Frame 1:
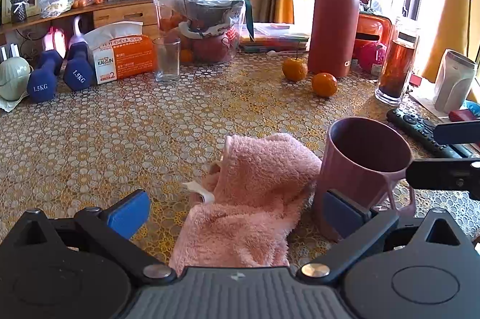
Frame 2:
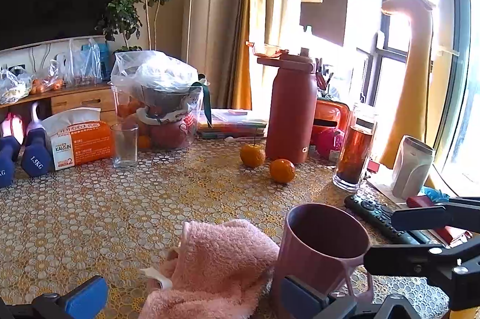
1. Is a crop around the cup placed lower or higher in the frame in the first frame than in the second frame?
higher
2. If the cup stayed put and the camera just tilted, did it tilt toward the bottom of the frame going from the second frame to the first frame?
yes
